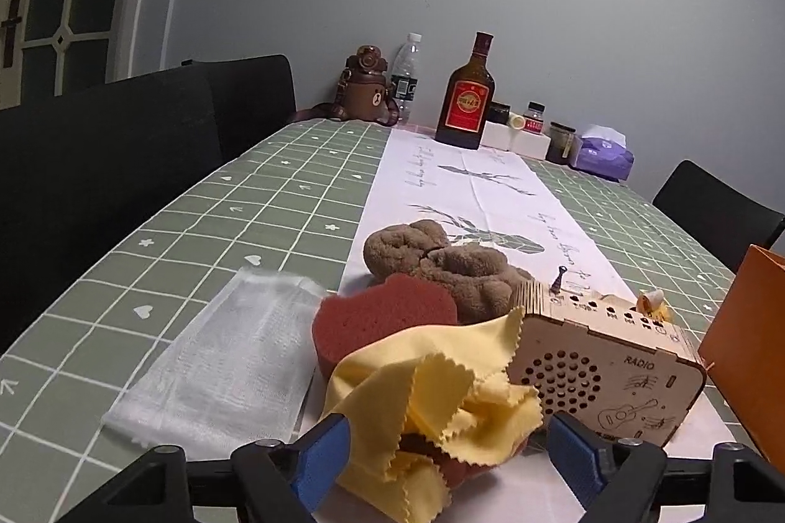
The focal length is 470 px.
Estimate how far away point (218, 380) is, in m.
0.199
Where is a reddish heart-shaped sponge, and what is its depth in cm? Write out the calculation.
Location: (347, 323)
Opposite edges: (314, 343), (444, 288)
Span in the image = √((444 - 314)² + (343 - 288)²) = 141 px
True span ≈ 7.3 cm
Distance from the camera = focal length · true span / span in the image = 470 · 7.3 / 141 = 24.3 cm
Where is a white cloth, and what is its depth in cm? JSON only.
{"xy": [230, 382], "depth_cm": 20.0}
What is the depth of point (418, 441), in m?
0.171
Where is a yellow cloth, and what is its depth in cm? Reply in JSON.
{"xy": [437, 382], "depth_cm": 15.5}
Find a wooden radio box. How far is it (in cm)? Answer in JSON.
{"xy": [627, 374], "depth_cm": 22.1}
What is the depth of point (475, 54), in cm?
82.8
